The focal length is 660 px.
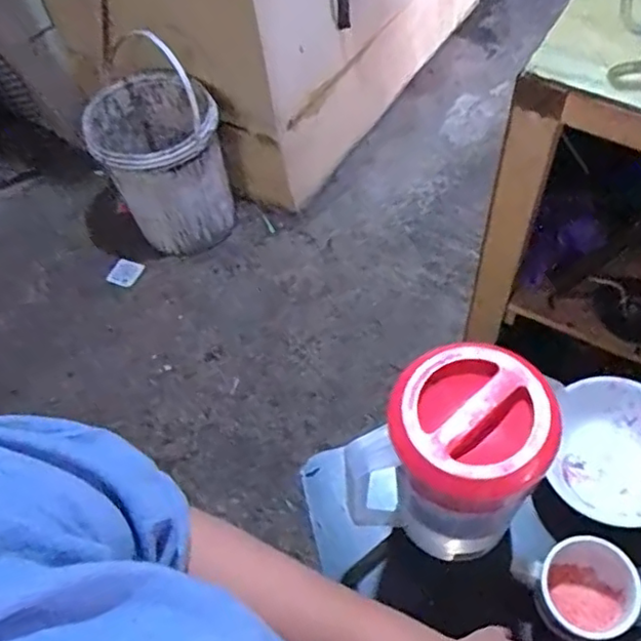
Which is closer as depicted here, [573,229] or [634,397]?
[634,397]

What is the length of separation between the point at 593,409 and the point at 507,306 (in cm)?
19.6

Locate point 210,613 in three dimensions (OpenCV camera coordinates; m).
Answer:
(-0.051, 0.139, 0.315)

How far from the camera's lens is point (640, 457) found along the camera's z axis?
0.667m

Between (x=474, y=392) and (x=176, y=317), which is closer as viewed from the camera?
(x=474, y=392)

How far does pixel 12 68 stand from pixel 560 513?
210.8 cm

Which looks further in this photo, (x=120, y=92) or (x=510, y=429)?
(x=120, y=92)

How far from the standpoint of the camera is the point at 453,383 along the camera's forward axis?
50.5cm

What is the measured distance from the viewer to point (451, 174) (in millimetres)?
1926

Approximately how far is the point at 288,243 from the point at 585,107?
129.7 centimetres

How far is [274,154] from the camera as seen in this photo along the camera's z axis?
184.9cm

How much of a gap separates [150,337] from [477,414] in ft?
4.905

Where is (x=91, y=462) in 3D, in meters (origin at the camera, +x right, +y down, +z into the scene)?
(-0.125, 0.078, 0.375)

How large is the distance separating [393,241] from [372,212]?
119 millimetres

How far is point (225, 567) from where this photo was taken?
44.3 cm

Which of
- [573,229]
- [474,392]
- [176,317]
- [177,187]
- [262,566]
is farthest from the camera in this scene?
[176,317]

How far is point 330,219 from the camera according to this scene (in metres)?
1.851

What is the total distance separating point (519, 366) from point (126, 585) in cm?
32.4

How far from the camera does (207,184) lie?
170.7 centimetres

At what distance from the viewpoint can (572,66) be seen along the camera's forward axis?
0.568 metres

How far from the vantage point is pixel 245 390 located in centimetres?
163.6

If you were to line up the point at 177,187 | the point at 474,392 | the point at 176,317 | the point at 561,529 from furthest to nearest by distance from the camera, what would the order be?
the point at 176,317
the point at 177,187
the point at 561,529
the point at 474,392

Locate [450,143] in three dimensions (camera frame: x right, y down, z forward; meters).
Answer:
(0.394, -0.531, 1.973)
